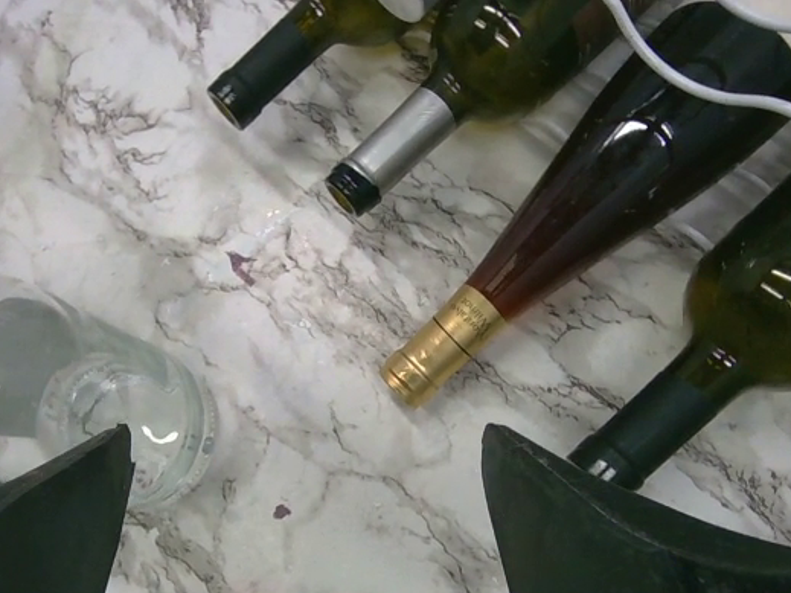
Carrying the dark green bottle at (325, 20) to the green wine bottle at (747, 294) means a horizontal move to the right in the frame.
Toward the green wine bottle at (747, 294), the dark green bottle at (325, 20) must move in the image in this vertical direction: down.
